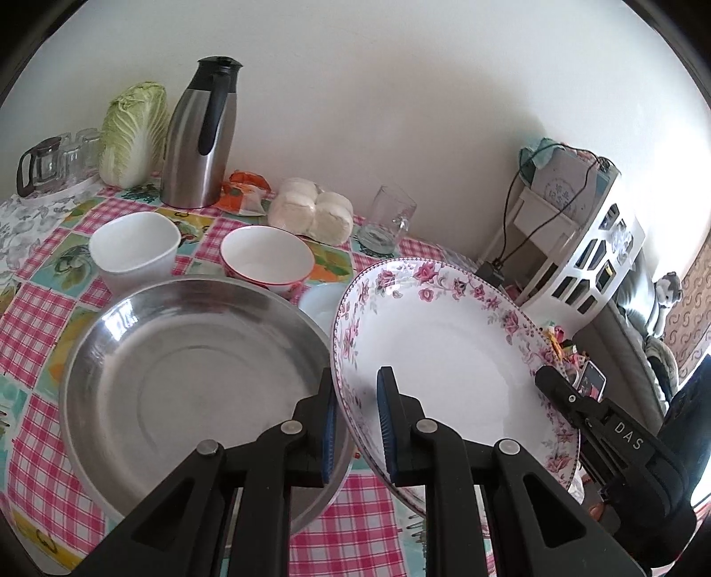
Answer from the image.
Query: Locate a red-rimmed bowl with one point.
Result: (267, 258)
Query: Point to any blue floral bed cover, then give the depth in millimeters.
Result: not in this picture
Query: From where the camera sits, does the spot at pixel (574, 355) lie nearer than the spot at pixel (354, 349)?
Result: no
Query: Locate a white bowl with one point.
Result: (133, 249)
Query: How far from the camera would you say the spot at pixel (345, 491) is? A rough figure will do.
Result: 198 mm
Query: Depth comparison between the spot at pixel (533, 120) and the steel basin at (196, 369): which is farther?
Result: the spot at pixel (533, 120)
